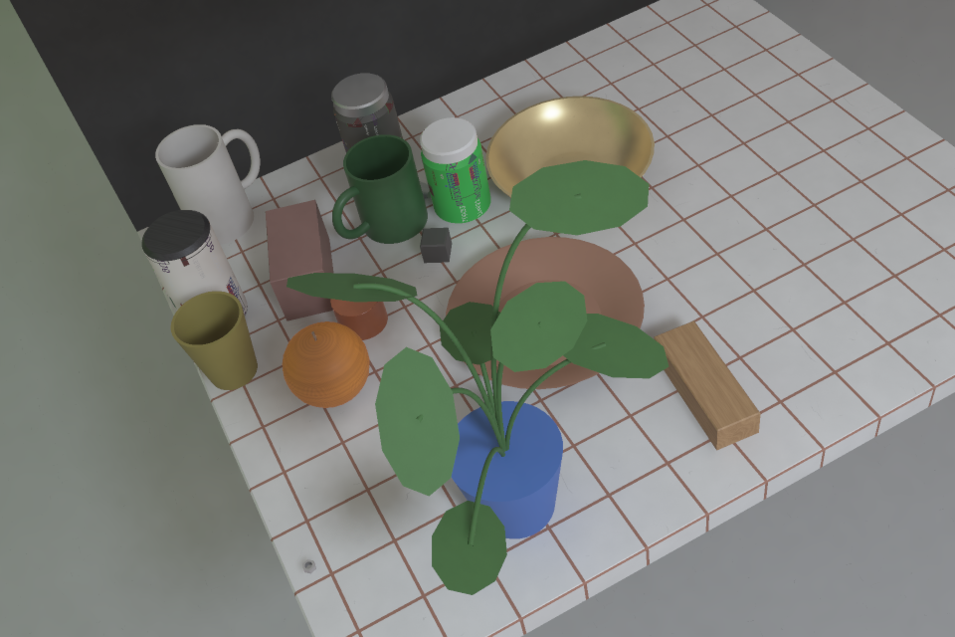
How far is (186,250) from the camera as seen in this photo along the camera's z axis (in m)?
0.985

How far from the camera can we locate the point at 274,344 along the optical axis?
1057 millimetres

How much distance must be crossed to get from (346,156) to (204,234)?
0.175m

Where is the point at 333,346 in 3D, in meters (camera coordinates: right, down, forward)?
(-0.128, 0.025, 0.950)

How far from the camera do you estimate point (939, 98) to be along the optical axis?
220.6 cm

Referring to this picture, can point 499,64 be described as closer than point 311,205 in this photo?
No

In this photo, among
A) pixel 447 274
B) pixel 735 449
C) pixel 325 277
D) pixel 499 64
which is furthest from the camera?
pixel 499 64

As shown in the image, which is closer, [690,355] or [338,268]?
[690,355]

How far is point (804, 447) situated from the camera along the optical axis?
895mm

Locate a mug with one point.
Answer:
[209,177]

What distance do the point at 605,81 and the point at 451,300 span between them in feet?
1.242

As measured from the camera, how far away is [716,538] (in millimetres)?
1647

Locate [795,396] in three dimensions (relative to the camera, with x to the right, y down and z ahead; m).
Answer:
(0.276, 0.068, 0.929)

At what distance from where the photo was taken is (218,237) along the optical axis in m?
1.153

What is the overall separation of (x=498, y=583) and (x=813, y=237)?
46.4cm

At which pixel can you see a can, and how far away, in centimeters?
[189,257], 98.8 centimeters

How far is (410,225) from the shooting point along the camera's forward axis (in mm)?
1112

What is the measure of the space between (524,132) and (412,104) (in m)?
0.349

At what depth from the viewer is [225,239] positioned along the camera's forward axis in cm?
115.7
